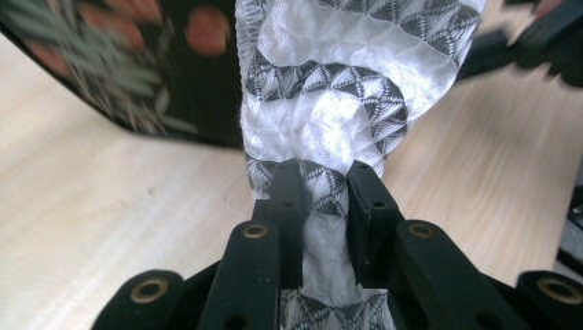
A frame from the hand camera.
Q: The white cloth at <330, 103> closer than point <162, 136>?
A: Yes
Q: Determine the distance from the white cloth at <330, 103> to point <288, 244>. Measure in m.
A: 0.044 m
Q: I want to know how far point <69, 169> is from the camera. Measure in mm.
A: 159 mm
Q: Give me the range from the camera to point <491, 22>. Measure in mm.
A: 291 mm
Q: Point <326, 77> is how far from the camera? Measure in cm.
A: 9.4 cm
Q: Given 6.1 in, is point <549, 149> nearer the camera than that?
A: No
